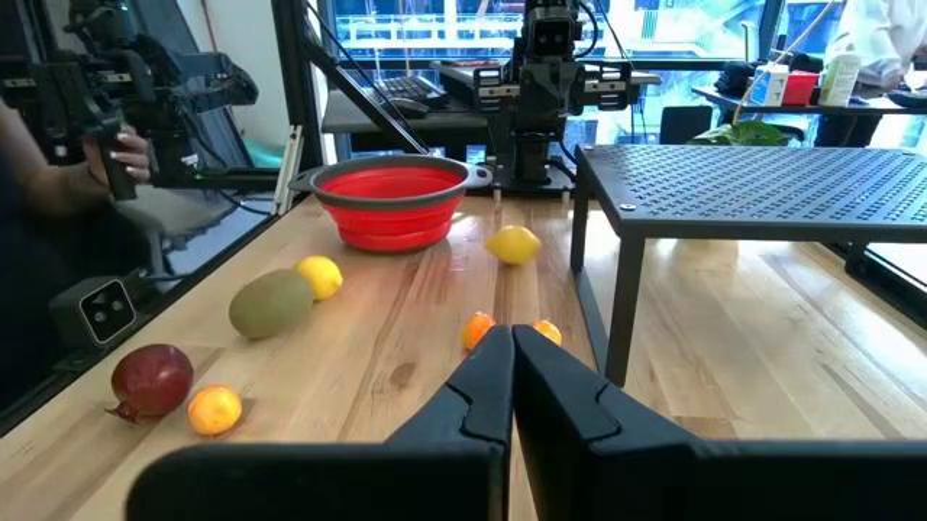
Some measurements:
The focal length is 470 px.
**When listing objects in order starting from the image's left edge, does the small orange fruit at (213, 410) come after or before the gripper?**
Before

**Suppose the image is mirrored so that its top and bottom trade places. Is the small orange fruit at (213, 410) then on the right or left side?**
Left

